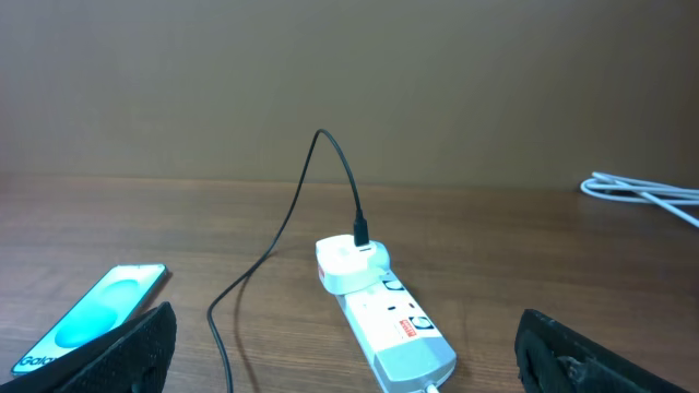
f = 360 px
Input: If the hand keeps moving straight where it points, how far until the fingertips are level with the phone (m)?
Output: Roughly 0.215m
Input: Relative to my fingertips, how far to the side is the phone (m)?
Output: Left: 0.245m
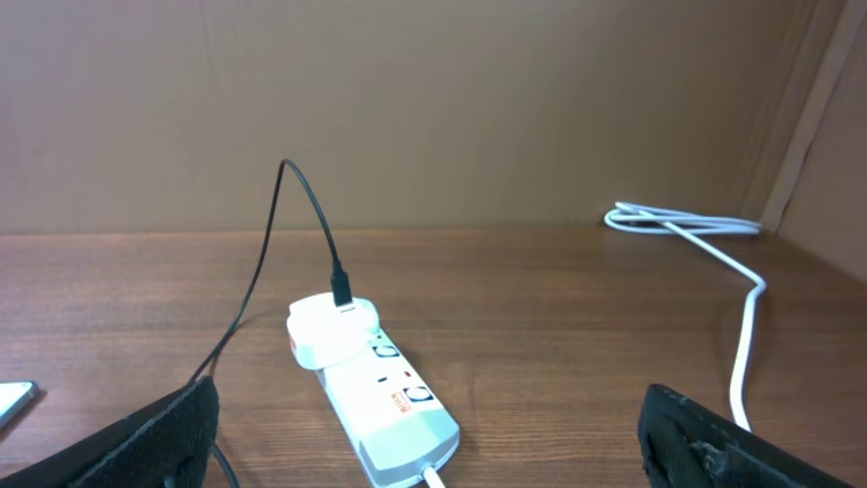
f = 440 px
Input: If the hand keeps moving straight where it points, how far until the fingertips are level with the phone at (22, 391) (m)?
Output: Roughly 0.183m
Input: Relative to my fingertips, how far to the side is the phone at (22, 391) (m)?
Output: Left: 0.314m
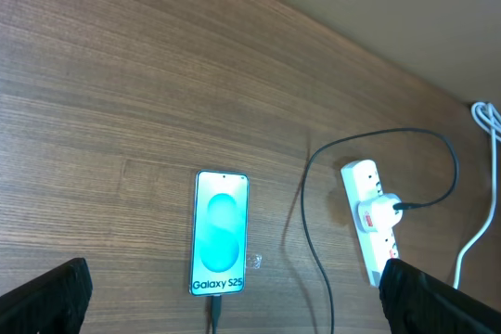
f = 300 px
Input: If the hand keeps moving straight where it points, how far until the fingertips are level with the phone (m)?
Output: Roughly 0.207m
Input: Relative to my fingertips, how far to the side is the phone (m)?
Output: Left: 0.024m
